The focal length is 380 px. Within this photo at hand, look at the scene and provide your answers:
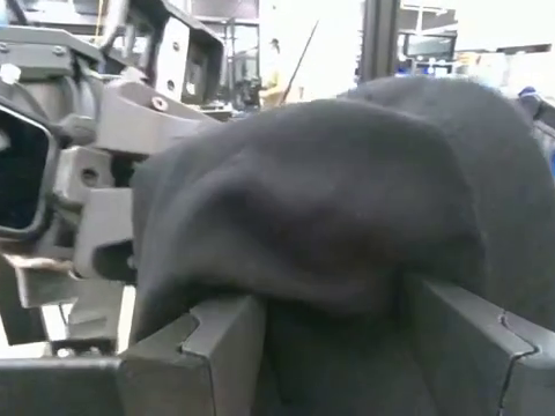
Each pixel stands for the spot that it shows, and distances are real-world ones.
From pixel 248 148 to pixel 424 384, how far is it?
0.074m

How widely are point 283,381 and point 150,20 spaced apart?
170 millimetres

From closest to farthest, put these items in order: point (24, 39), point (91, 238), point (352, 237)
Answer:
point (352, 237) < point (91, 238) < point (24, 39)

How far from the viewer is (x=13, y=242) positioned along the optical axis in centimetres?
14.6

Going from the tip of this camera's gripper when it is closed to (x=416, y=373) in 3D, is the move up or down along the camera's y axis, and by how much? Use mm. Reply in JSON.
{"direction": "down", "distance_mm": 22}

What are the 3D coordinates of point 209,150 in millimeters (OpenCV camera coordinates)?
(-17, -14, 94)

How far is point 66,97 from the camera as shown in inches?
6.22

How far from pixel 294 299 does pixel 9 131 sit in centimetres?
11.9

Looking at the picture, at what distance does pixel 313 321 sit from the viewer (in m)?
0.093

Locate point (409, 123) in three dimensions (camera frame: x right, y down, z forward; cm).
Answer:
(3.1, -2.0, 8.6)

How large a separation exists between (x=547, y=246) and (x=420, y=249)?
4.0cm

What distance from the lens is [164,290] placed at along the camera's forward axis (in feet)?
0.283

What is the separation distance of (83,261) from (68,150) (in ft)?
0.145

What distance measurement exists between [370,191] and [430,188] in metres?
0.014

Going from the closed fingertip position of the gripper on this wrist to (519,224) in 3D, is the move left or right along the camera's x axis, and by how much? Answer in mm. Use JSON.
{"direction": "right", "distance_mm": 49}

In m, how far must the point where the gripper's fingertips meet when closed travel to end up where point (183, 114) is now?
0.096

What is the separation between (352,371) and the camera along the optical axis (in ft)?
0.307

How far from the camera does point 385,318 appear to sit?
9.4cm

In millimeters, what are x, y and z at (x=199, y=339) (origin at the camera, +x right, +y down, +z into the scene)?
(-13, 23, 65)

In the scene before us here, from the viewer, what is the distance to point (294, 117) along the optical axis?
89mm

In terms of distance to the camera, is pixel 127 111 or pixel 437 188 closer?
pixel 437 188

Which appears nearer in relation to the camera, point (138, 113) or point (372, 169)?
point (372, 169)

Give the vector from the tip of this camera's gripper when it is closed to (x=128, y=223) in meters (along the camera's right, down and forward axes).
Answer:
(-0.067, -0.015, 0.024)

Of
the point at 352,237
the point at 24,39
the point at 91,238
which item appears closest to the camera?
the point at 352,237

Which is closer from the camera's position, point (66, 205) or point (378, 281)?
point (378, 281)

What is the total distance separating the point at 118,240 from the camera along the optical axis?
0.132 m

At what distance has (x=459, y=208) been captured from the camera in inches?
3.37
